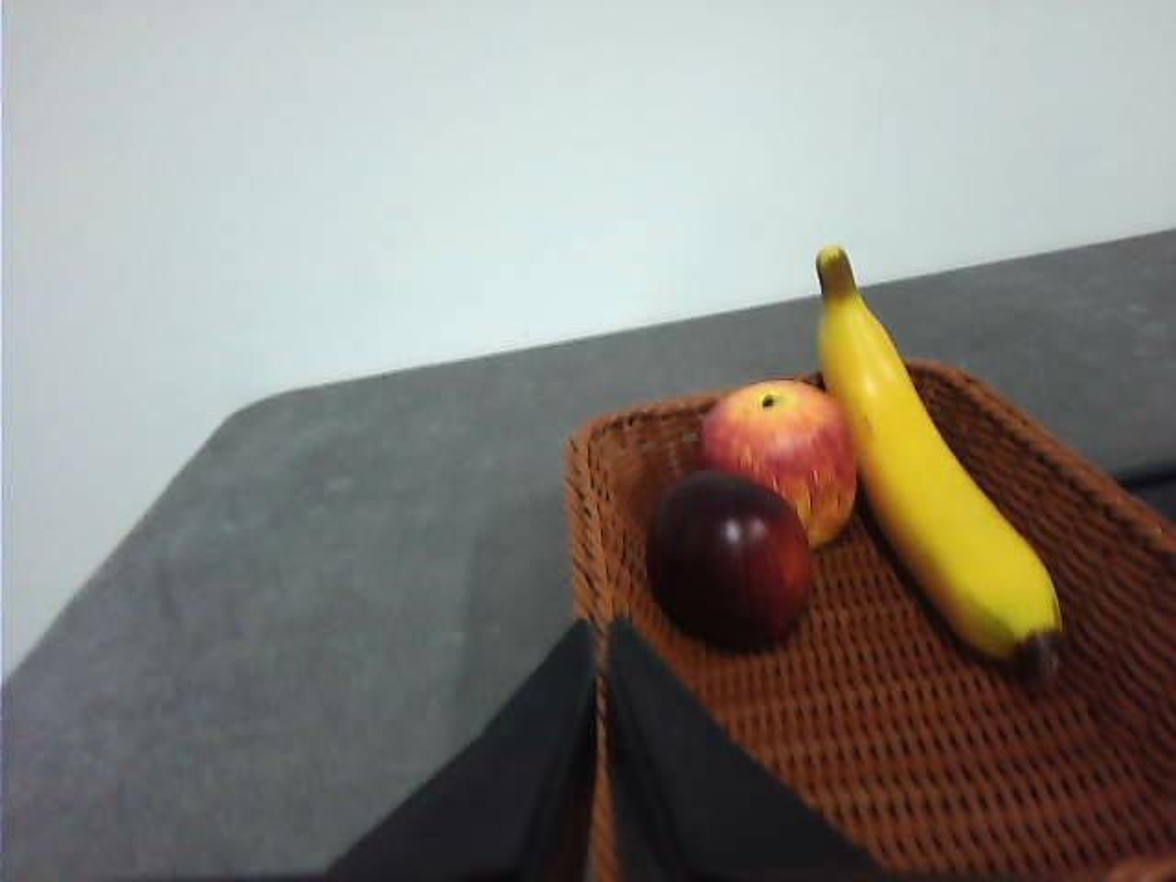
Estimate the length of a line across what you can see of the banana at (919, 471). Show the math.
Actual size: about 3.8 cm
Edge pixels: (870, 503), (951, 452)
Size in the image = sqrt((951 - 870)^2 + (503 - 452)^2) = 96 px
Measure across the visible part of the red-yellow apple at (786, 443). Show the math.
Actual size: about 7.0 cm
Edge pixels: (726, 396), (853, 496)
Size in the image = sqrt((853 - 726)^2 + (496 - 396)^2) = 162 px
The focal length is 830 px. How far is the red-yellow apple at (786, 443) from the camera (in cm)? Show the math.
Distance from the camera = focal length * actual size / size in the image = 830 * 7.0 / 162 = 35.9 cm
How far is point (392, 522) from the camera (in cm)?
48.5
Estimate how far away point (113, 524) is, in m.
0.756
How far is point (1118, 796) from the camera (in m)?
0.246
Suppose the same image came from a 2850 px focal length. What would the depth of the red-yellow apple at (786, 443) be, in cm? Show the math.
Distance from the camera = focal length * actual size / size in the image = 2850 * 7.0 / 162 = 123.1 cm
